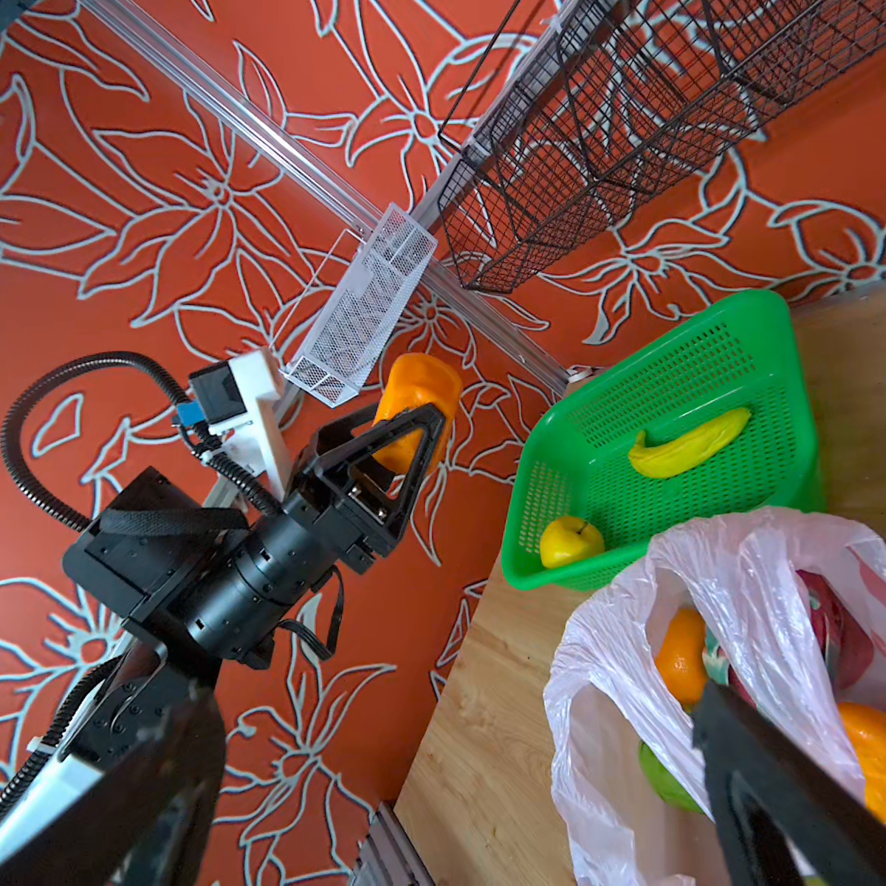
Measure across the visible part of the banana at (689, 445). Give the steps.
Real span ≈ 12.5 cm
Endpoints: (630, 460), (739, 434)
Apparent span = √((739 − 630)² + (460 − 434)²) = 112 px
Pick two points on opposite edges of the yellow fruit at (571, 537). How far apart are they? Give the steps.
Real span ≈ 7.4 cm
Endpoints: (539, 547), (598, 530)
Apparent span = √((598 − 539)² + (547 − 530)²) = 61 px
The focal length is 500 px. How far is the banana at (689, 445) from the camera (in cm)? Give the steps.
Distance = focal length × real span ÷ apparent span = 500 × 12.5 ÷ 112 = 55.8 cm
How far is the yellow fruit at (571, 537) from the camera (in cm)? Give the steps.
Distance = focal length × real span ÷ apparent span = 500 × 7.4 ÷ 61 = 60.7 cm
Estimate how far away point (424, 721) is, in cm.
79.8
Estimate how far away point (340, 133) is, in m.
0.708
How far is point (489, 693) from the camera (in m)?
0.674
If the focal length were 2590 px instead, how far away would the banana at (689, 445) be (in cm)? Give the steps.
Distance = focal length × real span ÷ apparent span = 2590 × 12.5 ÷ 112 = 289.1 cm
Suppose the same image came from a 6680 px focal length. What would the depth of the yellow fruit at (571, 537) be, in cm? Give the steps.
Distance = focal length × real span ÷ apparent span = 6680 × 7.4 ÷ 61 = 810.4 cm
